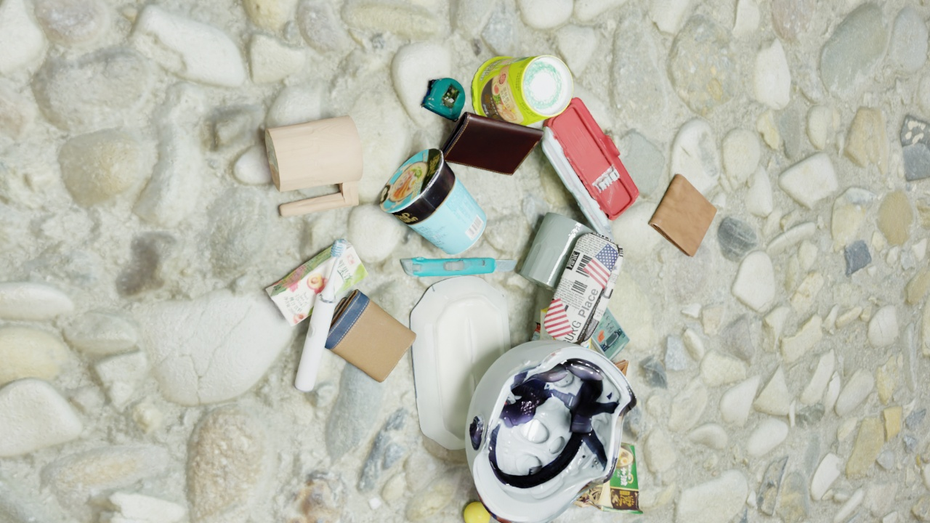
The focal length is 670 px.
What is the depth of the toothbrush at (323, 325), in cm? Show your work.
Edges: (340, 239), (303, 392)
Physical span across the view ≈ 20.1 cm
Span in pixels = √((340 − 303)² + (392 − 239)²) = 157 px
Depth = focal length × physical span ÷ span in pixels = 670 × 20.1 ÷ 157 = 85.8 cm
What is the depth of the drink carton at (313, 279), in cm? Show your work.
Edges: (277, 308), (357, 255)
Physical span across the view ≈ 12.6 cm
Span in pixels = √((357 − 277)² + (308 − 255)²) = 96 px
Depth = focal length × physical span ÷ span in pixels = 670 × 12.6 ÷ 96 = 87.9 cm
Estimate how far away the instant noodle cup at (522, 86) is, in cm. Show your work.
Edges: (471, 88), (573, 88)
Physical span across the view ≈ 14.2 cm
Span in pixels = 573 − 471 = 102 px
Depth = focal length × physical span ÷ span in pixels = 670 × 14.2 ÷ 102 = 93.3 cm
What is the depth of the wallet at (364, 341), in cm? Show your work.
Edges: (335, 309), (400, 359)
Physical span across the view ≈ 11.3 cm
Span in pixels = √((400 − 335)² + (359 − 309)²) = 82 px
Depth = focal length × physical span ÷ span in pixels = 670 × 11.3 ÷ 82 = 92.3 cm
